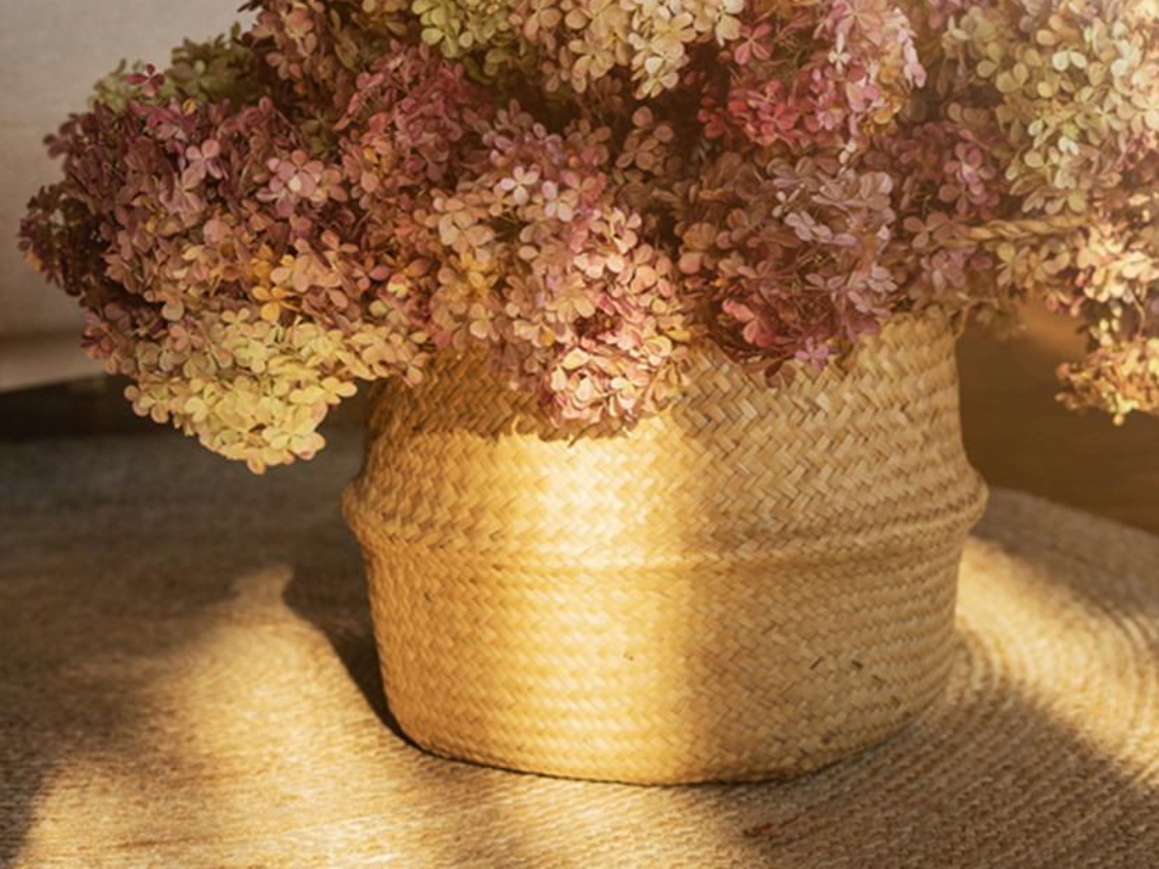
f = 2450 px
<question>whats closer to the camera the dried hydrangea bouquet or the spot at (174, 597)</question>
<answer>The dried hydrangea bouquet.</answer>
<question>What is the distance between the camera and the woven seagrass basket?</question>
<answer>119.3 cm.</answer>
<question>Tell me the distance between the camera and the spot at (922, 170).</question>
<answer>117.4 cm.</answer>
<question>Work out how far the spot at (791, 55) is from the camera's viewpoint.</question>
<answer>111.6 cm.</answer>
<question>From this vantage point, how far off is the spot at (160, 297)?</question>
<answer>113.3 cm.</answer>
<question>For the log: distance between the dried hydrangea bouquet at (680, 257) and the woven seagrass basket at (669, 564)?</question>
<answer>17.0 cm.</answer>
